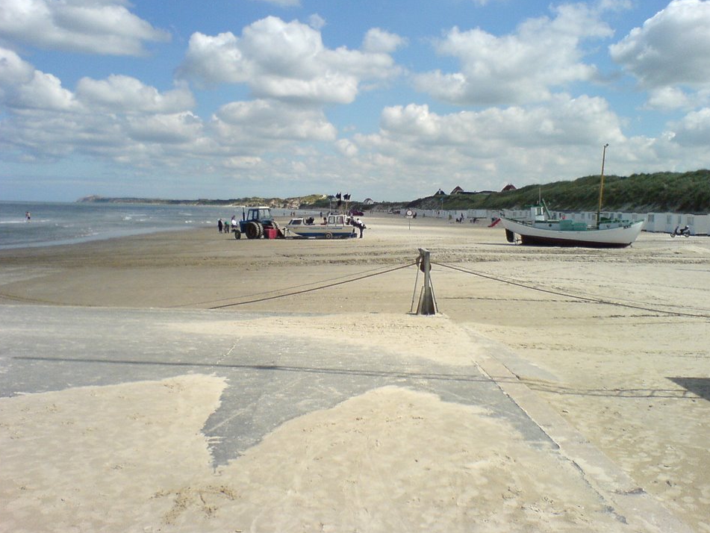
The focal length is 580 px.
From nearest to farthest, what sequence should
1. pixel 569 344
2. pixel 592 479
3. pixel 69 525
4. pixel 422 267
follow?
pixel 69 525 → pixel 592 479 → pixel 569 344 → pixel 422 267

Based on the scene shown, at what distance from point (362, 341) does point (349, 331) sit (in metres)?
0.79

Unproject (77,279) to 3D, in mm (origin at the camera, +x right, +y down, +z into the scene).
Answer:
(-9536, 452, 20123)

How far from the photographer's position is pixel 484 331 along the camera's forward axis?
10.7 meters

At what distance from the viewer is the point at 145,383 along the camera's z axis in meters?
5.93

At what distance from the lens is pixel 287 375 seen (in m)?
6.31

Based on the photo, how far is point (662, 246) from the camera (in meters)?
31.2

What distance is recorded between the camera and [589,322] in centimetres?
1198

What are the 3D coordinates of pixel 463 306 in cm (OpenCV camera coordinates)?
(255, 94, 1375)

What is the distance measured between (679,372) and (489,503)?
18.2ft

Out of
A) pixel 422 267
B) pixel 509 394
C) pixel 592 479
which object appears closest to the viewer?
pixel 592 479

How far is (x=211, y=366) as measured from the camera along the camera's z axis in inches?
261

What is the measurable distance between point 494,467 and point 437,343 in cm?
409

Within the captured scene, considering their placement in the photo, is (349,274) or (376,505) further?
(349,274)

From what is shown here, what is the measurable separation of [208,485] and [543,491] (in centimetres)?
225

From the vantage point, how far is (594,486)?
4.02m

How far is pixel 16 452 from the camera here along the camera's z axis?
167 inches

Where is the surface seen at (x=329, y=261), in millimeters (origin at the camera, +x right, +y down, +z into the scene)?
(-1090, -204, 25060)

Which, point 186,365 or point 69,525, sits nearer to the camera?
point 69,525

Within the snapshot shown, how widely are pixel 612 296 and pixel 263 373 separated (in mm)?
11231

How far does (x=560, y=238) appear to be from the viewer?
32.9 metres

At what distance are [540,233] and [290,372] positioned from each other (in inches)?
1168

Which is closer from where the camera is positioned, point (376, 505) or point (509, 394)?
point (376, 505)
